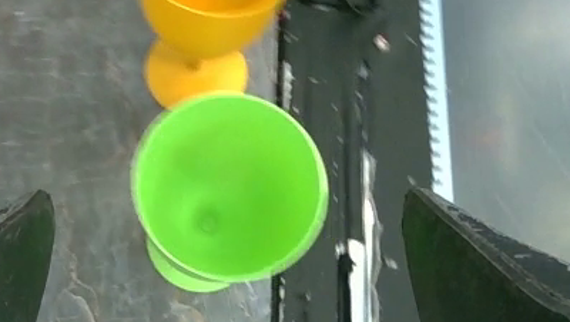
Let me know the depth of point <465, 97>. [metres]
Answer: 0.491
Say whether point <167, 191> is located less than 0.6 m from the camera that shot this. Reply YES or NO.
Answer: YES.
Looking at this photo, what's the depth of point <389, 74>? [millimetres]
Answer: 480
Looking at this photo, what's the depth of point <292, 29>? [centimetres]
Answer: 47.6
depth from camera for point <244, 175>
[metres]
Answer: 0.322
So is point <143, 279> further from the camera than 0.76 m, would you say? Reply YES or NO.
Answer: NO.
